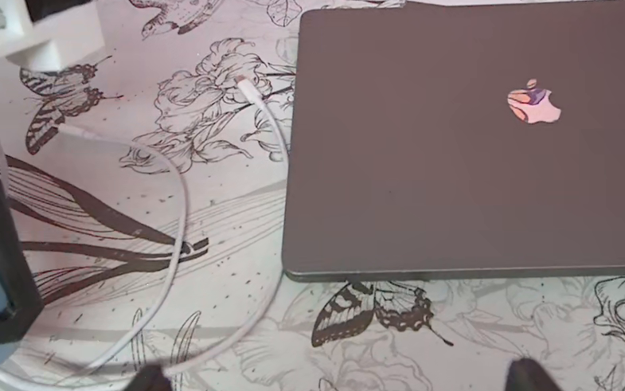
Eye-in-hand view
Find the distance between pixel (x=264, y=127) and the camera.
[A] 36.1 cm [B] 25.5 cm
[A] 36.1 cm
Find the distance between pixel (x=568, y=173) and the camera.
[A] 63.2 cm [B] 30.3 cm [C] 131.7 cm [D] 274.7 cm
[B] 30.3 cm
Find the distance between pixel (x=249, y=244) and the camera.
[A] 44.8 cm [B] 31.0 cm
[B] 31.0 cm
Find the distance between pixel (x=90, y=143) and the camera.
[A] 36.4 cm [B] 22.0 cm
[A] 36.4 cm
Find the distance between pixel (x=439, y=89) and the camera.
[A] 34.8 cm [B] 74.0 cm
[A] 34.8 cm
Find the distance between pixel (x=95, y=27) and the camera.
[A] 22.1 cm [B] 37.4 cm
[A] 22.1 cm
